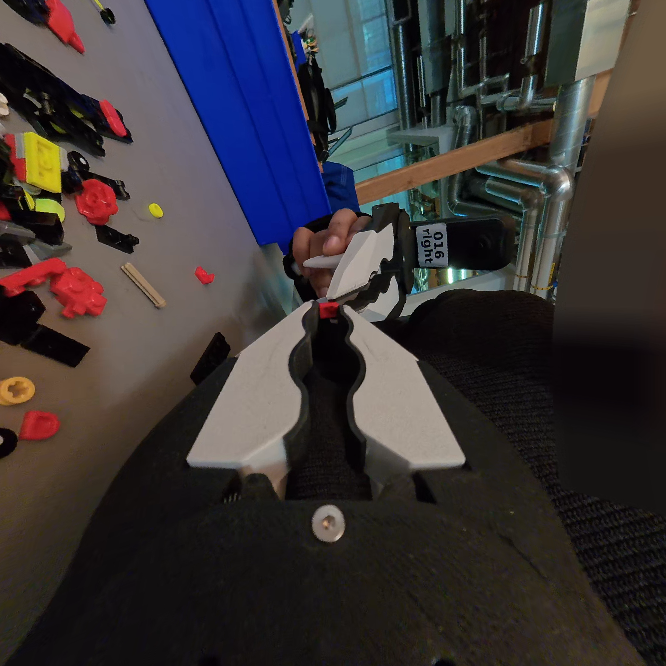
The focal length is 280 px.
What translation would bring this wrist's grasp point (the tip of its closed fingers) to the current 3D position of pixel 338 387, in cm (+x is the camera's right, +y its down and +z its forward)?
(0.6, 7.3, 14.8)

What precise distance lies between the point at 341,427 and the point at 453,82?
4971 mm

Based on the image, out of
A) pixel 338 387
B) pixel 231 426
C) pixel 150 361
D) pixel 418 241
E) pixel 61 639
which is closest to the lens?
pixel 61 639

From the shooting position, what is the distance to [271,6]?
231 millimetres

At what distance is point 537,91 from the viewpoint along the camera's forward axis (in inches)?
92.97

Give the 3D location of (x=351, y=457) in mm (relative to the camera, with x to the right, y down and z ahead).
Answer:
(15, 101, 227)

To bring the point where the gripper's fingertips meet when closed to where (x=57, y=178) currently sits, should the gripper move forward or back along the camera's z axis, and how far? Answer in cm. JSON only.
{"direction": "back", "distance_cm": 5.5}

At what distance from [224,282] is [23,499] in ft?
0.595

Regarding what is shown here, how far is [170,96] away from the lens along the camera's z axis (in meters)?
0.231

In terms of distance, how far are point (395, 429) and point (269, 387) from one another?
3.8 cm

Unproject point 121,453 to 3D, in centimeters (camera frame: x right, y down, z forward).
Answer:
(-8.0, 4.6, 10.6)

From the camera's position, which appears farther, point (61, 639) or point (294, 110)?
point (294, 110)

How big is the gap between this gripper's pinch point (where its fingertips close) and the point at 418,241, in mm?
162

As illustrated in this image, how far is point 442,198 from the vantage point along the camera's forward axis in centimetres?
395.7

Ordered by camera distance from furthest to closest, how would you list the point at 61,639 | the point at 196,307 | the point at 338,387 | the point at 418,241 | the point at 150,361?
the point at 338,387
the point at 418,241
the point at 196,307
the point at 150,361
the point at 61,639

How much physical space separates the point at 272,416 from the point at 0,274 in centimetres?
9.3

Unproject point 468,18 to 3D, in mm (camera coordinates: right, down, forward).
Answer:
(1563, -3642, 3233)

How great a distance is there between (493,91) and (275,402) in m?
4.506

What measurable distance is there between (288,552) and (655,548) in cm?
21.4

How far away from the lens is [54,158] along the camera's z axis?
0.097 metres

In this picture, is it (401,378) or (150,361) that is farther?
(150,361)

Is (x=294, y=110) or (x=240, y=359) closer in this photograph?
(x=240, y=359)

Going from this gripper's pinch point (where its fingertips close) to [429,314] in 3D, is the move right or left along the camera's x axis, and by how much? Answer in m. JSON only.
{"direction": "right", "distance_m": 0.118}

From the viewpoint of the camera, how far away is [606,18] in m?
1.712

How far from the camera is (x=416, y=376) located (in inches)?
3.48

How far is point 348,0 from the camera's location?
4.614 metres

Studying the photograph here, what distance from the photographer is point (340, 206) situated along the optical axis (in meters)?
2.417
